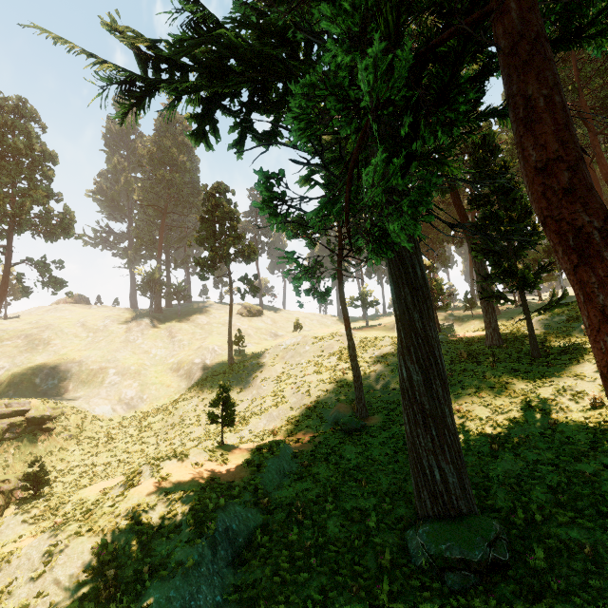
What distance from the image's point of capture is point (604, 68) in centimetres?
2356

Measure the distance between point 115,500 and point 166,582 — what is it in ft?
17.3

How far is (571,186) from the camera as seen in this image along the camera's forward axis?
335 cm

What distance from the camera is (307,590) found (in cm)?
934

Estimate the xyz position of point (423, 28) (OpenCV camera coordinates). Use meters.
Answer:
(2.49, -5.76, 6.34)

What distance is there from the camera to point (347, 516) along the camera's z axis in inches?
468

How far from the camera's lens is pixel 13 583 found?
9875mm

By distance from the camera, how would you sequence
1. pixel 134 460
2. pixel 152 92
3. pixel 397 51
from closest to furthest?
pixel 397 51 < pixel 152 92 < pixel 134 460

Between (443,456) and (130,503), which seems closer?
(443,456)

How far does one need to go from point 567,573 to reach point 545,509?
203 cm

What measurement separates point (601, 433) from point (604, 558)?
19.8 feet

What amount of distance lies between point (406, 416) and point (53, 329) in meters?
61.0

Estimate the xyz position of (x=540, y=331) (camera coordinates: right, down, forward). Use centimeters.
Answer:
(1940, 223, 2498)

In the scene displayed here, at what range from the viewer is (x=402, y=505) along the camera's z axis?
1219 centimetres

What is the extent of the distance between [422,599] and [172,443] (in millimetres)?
24516

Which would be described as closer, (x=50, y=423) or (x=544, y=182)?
(x=544, y=182)

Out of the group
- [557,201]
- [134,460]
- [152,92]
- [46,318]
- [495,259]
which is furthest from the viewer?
[46,318]

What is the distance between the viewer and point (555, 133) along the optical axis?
11.5 ft

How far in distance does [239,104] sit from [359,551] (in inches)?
748

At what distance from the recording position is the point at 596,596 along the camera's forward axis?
7547 millimetres

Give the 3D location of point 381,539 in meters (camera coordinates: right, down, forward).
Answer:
(2.74, 8.31, 10.74)

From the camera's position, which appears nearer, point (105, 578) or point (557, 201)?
point (557, 201)

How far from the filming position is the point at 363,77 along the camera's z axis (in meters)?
4.18
